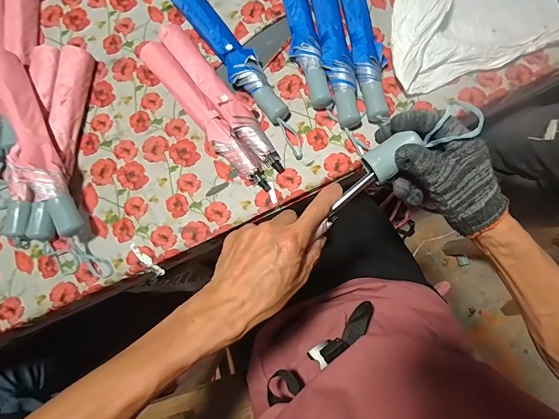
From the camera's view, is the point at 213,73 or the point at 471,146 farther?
the point at 213,73

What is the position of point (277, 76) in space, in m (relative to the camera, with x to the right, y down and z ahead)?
(-0.003, -0.248, 0.645)

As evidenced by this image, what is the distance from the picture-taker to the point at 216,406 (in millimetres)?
645

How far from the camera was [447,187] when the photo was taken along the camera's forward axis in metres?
0.323

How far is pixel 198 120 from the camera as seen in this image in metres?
0.619

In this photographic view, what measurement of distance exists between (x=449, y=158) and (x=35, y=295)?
2.225 ft

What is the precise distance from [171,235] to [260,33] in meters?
0.417

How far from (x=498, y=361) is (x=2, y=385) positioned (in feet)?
4.612

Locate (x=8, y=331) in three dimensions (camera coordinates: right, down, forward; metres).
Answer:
(-0.457, 0.208, 0.627)

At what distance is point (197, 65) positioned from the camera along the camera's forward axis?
2.060 ft

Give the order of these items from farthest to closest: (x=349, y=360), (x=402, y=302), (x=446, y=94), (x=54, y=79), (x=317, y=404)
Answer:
1. (x=54, y=79)
2. (x=446, y=94)
3. (x=402, y=302)
4. (x=349, y=360)
5. (x=317, y=404)

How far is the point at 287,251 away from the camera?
31.8 cm

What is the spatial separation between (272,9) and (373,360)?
646mm

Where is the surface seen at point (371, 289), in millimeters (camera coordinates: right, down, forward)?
(142, 123, 518)

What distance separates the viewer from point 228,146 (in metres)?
0.592

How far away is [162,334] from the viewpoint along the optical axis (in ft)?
1.000

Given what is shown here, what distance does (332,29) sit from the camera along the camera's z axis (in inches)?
23.99

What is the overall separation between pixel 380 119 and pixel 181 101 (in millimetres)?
350

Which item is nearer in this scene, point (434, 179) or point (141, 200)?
point (434, 179)

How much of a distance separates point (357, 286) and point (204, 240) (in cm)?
26.6

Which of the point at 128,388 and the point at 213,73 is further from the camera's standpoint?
the point at 213,73

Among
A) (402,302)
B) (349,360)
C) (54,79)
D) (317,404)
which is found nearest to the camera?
(317,404)

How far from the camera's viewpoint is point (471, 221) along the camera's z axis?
327mm
